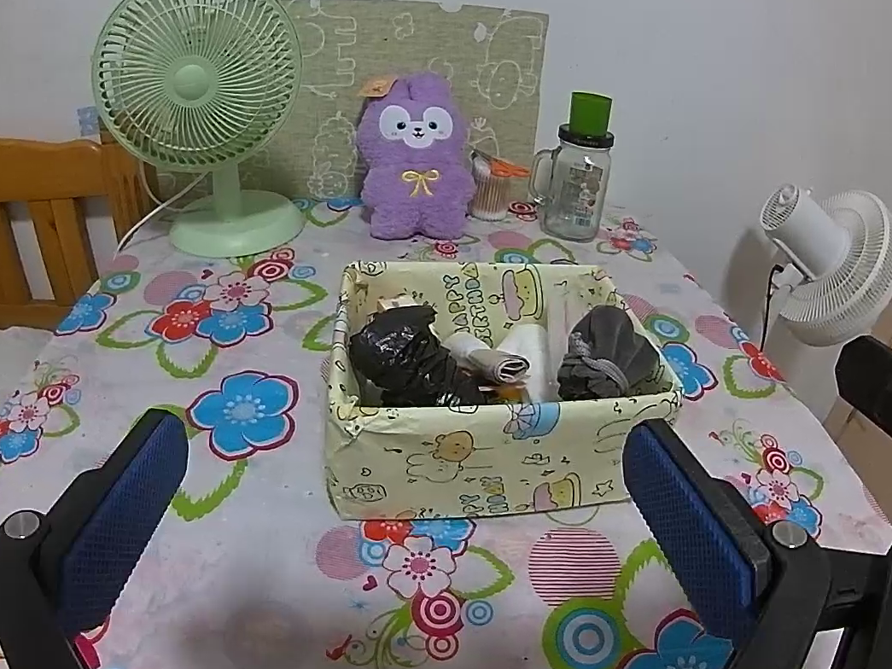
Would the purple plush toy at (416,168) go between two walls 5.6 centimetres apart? no
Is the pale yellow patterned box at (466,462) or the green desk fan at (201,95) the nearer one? the pale yellow patterned box
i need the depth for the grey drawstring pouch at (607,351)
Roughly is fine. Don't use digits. twenty-seven centimetres
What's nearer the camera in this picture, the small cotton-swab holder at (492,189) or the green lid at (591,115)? the green lid
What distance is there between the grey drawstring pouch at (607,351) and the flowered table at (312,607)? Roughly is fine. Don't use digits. twenty-two centimetres
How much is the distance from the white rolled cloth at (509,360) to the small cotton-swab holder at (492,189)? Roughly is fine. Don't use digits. forty-two centimetres
